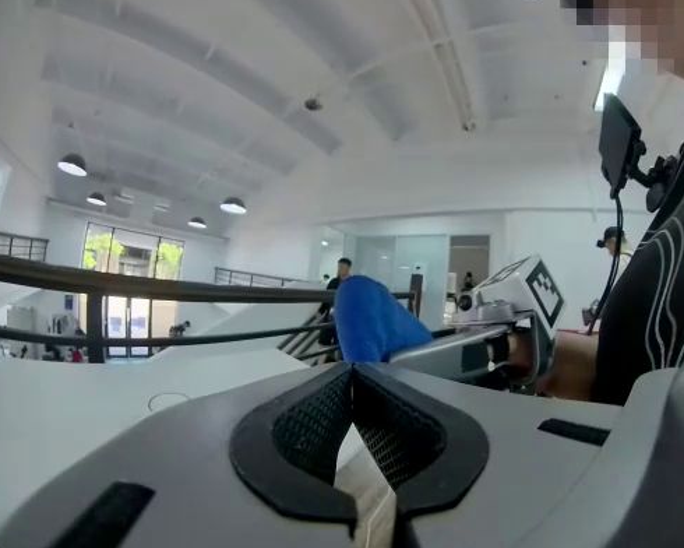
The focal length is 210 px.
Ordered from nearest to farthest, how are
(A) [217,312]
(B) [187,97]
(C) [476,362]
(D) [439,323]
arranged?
(C) [476,362], (B) [187,97], (D) [439,323], (A) [217,312]

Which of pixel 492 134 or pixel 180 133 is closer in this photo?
pixel 492 134

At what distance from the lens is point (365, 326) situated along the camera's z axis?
150 millimetres

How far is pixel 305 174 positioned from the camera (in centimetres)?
439.2

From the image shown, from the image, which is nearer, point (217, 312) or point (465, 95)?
point (465, 95)

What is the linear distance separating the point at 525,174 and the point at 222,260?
7.520 m

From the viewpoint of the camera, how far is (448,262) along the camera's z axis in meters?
4.463

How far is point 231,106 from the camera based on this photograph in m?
2.682

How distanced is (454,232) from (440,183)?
6.482 feet

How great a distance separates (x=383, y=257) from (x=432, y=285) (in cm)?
142.1

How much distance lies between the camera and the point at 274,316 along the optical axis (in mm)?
2782

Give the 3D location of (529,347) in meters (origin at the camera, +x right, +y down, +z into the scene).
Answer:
(0.160, 0.065, 0.140)

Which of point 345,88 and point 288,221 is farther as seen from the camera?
point 288,221

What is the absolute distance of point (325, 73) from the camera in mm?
2126

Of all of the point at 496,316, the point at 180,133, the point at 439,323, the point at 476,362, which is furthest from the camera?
the point at 439,323

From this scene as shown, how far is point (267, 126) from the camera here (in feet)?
10.552

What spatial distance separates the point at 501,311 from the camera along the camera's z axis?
0.523 ft

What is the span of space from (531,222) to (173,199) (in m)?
7.841

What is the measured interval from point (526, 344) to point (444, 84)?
301.4 centimetres

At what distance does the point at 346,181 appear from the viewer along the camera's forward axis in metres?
3.770

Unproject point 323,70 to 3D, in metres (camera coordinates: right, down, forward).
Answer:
(-0.268, -2.667, 2.084)

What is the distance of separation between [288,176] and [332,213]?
1805 millimetres

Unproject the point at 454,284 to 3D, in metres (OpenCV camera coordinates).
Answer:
(2.601, 0.264, 4.538)
